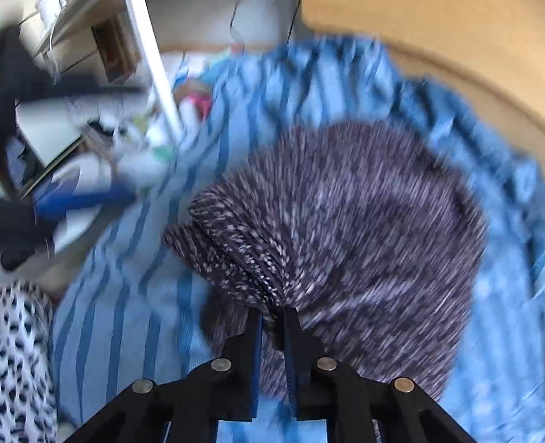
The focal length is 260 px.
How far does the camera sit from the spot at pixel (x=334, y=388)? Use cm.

Roughly 6.2 cm.

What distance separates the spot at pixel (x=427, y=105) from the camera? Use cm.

30.4 cm.

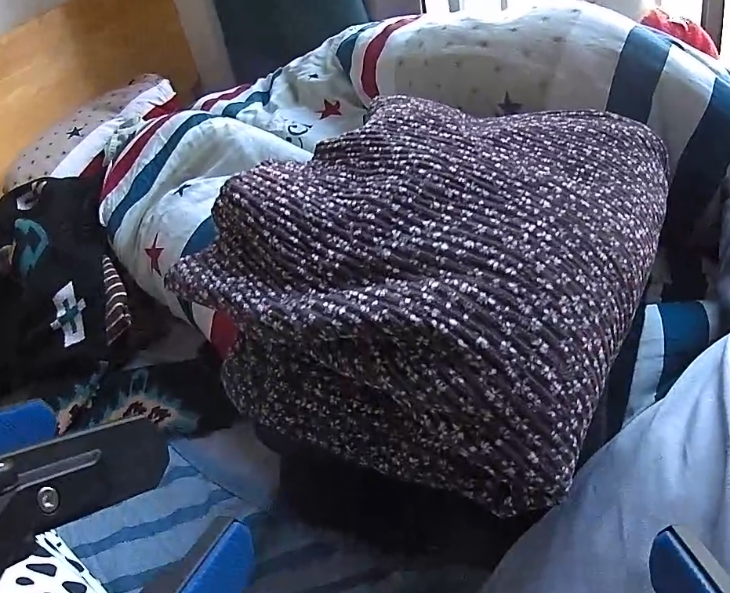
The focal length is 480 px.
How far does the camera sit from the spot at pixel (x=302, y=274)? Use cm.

Roughly 19.8 cm.

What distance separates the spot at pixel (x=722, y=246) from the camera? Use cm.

27.1 cm.

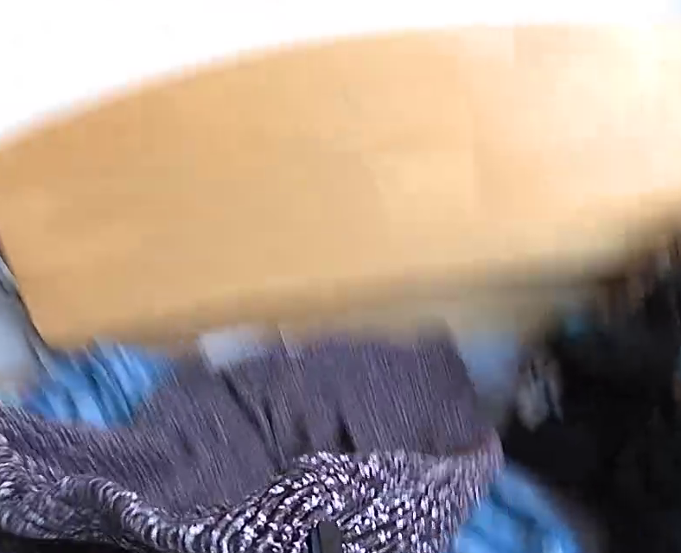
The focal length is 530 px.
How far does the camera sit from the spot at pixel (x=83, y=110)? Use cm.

Roughly 65.4 cm.

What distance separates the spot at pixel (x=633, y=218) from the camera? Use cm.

68.6 cm.

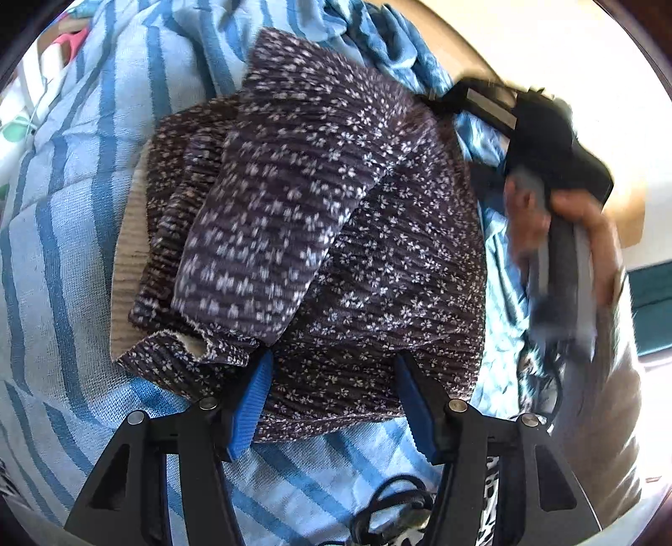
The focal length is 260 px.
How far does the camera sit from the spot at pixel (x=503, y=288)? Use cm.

Roughly 37.6 cm.

